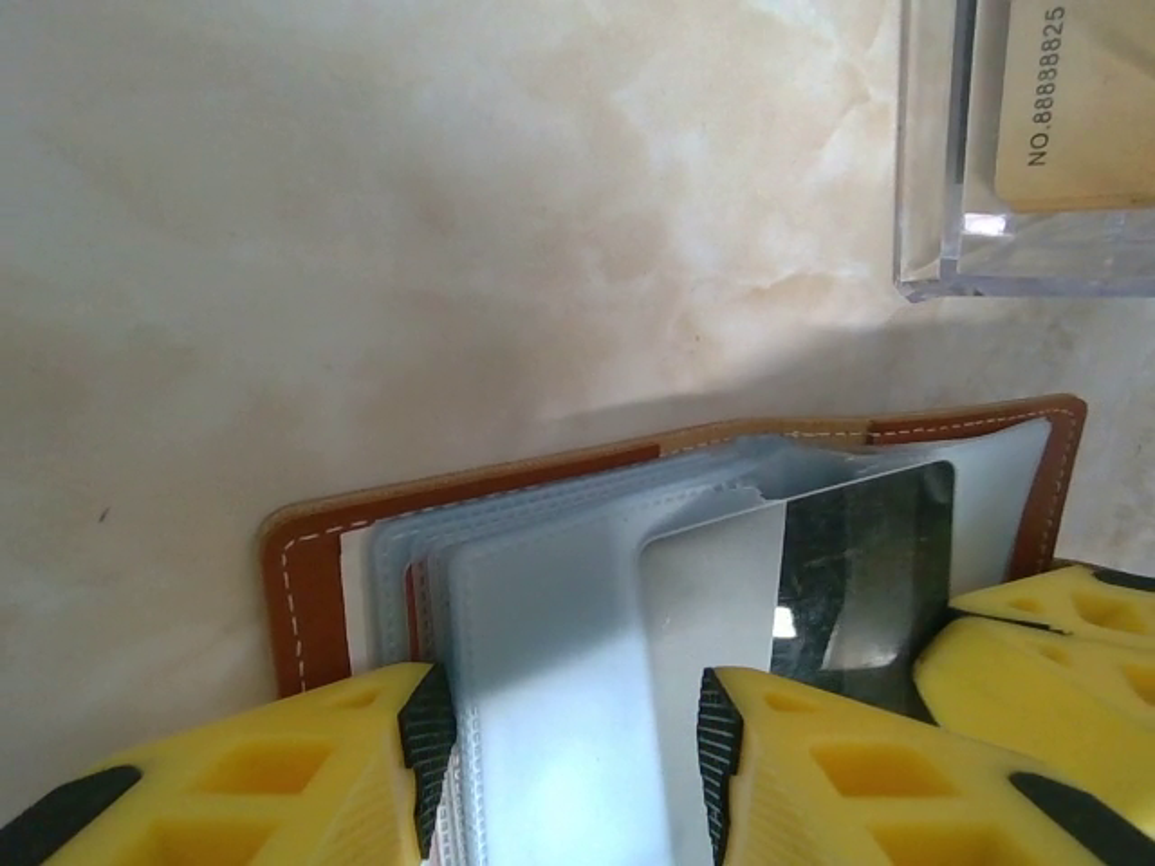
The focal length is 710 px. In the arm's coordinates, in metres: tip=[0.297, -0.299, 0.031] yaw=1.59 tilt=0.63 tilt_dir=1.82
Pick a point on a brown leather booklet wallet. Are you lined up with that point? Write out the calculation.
Brown leather booklet wallet: pixel (302, 533)
Spot straight below the gripper: (555, 682)
Gap right in the picture ≈ -0.028 m
Gap up in the picture ≈ 0.025 m
Picture right, in the arm's axes = (cos(yaw), sin(yaw)) = (cos(1.59), sin(1.59)) = (-0.019, 1.000)
Picture up, in the arm's axes = (-sin(yaw), cos(yaw)) = (-1.000, -0.019)
Move = gap right × picture right + gap up × picture up = -0.028 × (-0.019, 1.000) + 0.025 × (-1.000, -0.019) = (-0.024, -0.028) m
New position = tip + move = (0.297, -0.299) + (-0.024, -0.028) = (0.273, -0.327) m
Length of the move = √((-0.024)² + (-0.028)²) = 0.037 m
Lined up (within 0.02 m)? 0.037 ≥ 0.02, so no
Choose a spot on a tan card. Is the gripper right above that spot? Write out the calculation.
Tan card: pixel (1076, 127)
Spot straight below the gripper: (555, 682)
Gap right in the picture ≈ 0.091 m
Gap up in the picture ≈ 0.074 m
Picture right, in the arm's axes = (cos(yaw), sin(yaw)) = (cos(1.59), sin(1.59)) = (-0.019, 1.000)
Picture up, in the arm's axes = (-sin(yaw), cos(yaw)) = (-1.000, -0.019)
Move = gap right × picture right + gap up × picture up = 0.091 × (-0.019, 1.000) + 0.074 × (-1.000, -0.019) = (-0.076, 0.090) m
New position = tip + move = (0.297, -0.299) + (-0.076, 0.090) = (0.221, -0.209) m
Length of the move = √((-0.076)² + 0.090²) = 0.118 m
Lined up (within 0.02 m)? 0.118 ≥ 0.02, so no
